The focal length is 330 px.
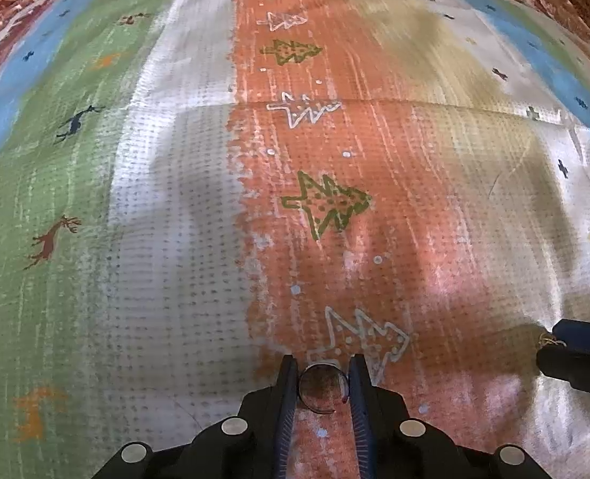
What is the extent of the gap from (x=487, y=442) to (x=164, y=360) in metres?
0.142

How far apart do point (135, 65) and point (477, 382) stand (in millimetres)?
291

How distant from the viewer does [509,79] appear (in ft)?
0.773

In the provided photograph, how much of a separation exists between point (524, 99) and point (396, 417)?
287 mm

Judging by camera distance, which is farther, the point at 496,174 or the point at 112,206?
the point at 496,174

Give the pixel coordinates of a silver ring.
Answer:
(323,387)

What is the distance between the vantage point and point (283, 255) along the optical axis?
14.0 centimetres

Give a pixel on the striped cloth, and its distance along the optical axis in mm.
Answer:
[187, 233], 141 mm

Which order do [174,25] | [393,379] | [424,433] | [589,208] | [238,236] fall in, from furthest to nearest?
[174,25], [589,208], [238,236], [393,379], [424,433]

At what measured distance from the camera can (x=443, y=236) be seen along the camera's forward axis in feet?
0.498

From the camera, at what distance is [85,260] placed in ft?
0.425

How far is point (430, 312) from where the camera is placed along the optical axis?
0.134 metres

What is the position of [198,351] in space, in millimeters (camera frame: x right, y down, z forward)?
(-38, 42, 117)

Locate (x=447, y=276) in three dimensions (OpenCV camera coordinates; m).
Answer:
(0.071, 0.016, 0.142)

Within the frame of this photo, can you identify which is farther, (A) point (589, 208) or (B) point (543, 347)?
(A) point (589, 208)

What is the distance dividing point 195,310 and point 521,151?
229 mm

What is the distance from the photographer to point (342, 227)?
0.150 meters

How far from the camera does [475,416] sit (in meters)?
0.112

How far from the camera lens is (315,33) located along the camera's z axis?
0.230m
